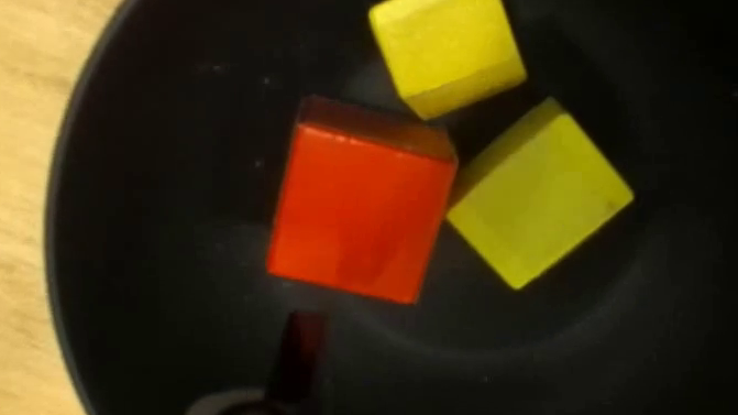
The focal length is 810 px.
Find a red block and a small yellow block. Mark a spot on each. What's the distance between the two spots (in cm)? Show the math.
Red block: at (364, 195), depth ~ 17.8 cm
Small yellow block: at (442, 30), depth ~ 17.3 cm
Gap in the image plane ~ 3.9 cm
Depth gap = 17.8 - 17.3 = 0.5 cm
Total distance = sqrt(gap in the image plane**2 + depth gap**2) = sqrt(3.9**2 + 0.5**2) = 3.9 cm
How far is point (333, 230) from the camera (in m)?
0.181
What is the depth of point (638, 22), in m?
0.182
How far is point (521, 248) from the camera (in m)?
0.190
